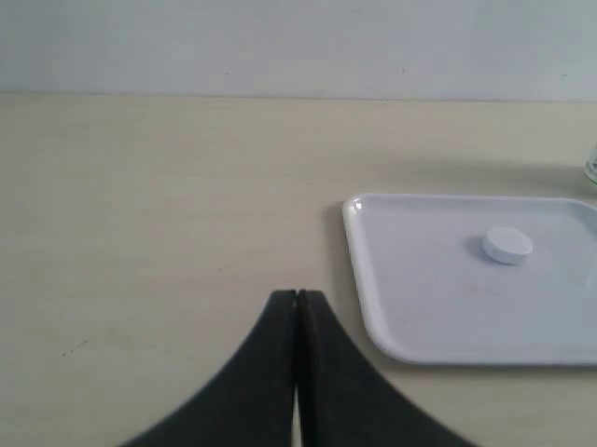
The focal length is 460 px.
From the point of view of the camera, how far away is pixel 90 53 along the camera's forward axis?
24.95 inches

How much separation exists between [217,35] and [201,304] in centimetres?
40.8

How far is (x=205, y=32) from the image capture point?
2.038ft

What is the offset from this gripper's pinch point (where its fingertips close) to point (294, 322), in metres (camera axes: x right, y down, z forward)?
(-0.002, -0.006, -0.022)

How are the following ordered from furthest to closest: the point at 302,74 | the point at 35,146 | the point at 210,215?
the point at 302,74
the point at 35,146
the point at 210,215

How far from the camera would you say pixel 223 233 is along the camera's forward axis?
0.426 metres

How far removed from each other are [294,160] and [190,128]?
155mm

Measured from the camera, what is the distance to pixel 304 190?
1.601 feet

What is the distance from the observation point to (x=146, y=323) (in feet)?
1.124

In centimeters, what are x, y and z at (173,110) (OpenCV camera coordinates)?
(-17.2, -12.9, 64.1)

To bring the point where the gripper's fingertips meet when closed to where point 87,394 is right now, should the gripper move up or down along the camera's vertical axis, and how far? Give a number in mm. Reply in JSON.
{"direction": "down", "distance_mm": 92}

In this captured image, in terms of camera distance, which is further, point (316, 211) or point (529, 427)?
point (316, 211)

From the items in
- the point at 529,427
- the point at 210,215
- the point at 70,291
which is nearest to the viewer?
the point at 529,427

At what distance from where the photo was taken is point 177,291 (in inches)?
14.47

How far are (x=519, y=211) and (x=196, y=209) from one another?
12.91 inches

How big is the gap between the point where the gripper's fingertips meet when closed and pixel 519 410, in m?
0.249

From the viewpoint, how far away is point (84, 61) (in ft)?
2.102

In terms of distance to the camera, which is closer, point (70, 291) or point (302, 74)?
point (70, 291)

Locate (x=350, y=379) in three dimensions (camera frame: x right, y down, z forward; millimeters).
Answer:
(9, 29, 77)

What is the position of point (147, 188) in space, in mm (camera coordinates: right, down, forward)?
(-156, -15, 483)

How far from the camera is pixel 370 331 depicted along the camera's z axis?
341 millimetres

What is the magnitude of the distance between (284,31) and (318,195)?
0.886 feet

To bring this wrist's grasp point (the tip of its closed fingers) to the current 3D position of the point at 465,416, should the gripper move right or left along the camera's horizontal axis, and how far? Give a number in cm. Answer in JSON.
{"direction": "right", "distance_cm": 10.5}

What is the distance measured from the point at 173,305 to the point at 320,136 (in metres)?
0.312

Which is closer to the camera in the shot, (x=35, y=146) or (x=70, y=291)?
(x=70, y=291)

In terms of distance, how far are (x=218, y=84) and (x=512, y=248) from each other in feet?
1.472

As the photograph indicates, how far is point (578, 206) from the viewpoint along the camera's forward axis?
1.569ft
